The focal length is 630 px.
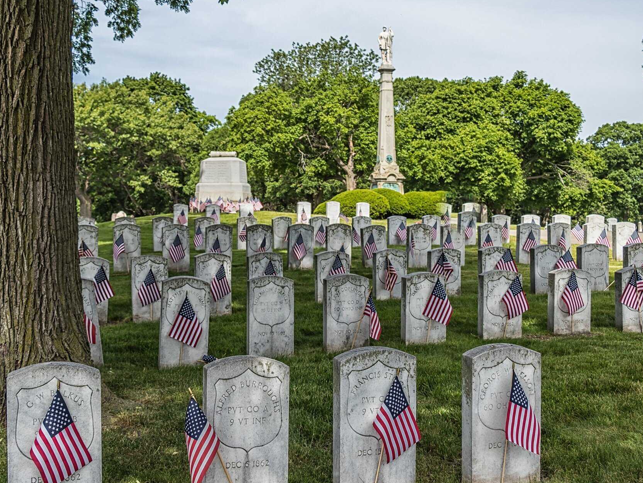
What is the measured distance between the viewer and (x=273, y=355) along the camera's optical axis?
24.9 feet

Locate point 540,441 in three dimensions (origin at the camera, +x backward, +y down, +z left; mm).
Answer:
(-4780, 1515, -1656)

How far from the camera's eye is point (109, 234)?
68.5ft

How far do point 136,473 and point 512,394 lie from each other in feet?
8.83

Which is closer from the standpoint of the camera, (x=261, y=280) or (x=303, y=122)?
(x=261, y=280)

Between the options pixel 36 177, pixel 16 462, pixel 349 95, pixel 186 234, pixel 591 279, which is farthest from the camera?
pixel 349 95

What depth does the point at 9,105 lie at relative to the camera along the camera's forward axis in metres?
4.77

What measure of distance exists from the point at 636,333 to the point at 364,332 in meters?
3.89

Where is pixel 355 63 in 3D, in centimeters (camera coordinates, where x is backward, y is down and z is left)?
(-4562, -1293, -245)

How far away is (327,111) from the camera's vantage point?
1421 inches

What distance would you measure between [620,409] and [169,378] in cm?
441

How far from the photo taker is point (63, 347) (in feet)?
16.8

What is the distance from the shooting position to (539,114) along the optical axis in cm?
3799

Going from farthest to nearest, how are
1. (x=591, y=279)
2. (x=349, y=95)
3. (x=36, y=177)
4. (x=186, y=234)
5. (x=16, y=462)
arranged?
(x=349, y=95) > (x=186, y=234) > (x=591, y=279) > (x=36, y=177) > (x=16, y=462)

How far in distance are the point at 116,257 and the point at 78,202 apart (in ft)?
100

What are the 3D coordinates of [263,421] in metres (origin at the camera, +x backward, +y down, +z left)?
(-4.15, 1.20, 0.39)

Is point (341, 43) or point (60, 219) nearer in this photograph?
point (60, 219)

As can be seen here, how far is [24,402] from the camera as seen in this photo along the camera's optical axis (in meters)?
3.69

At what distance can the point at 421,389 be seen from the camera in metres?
6.22

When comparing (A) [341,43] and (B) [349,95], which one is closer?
(B) [349,95]

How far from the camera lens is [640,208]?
5285cm

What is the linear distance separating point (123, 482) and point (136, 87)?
48584mm

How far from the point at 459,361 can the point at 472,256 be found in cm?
971
